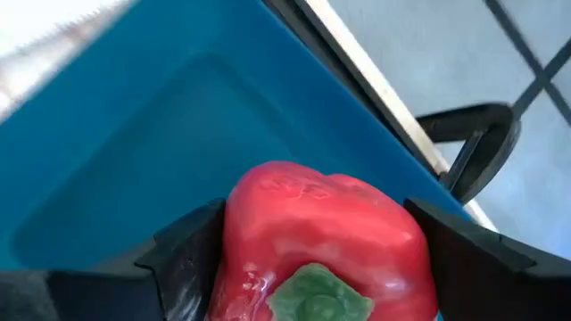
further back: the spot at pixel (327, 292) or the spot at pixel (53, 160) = The spot at pixel (53, 160).
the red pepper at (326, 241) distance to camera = 0.081 m.
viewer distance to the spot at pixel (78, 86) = 0.123 m.
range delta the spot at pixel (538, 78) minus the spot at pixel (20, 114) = 1.300 m.
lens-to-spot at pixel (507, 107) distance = 0.202 m.
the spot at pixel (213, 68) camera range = 0.183 m.
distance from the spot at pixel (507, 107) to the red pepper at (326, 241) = 0.198 m.
